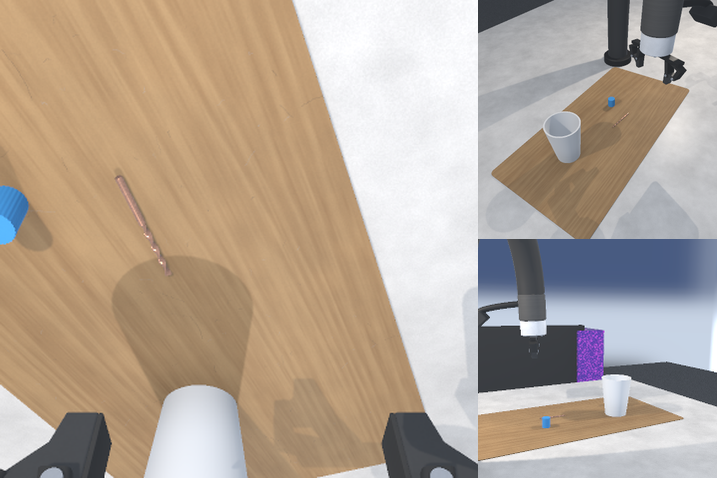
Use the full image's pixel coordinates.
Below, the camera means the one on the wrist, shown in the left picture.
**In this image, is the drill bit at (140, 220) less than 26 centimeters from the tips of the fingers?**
yep

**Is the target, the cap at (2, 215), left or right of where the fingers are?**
left

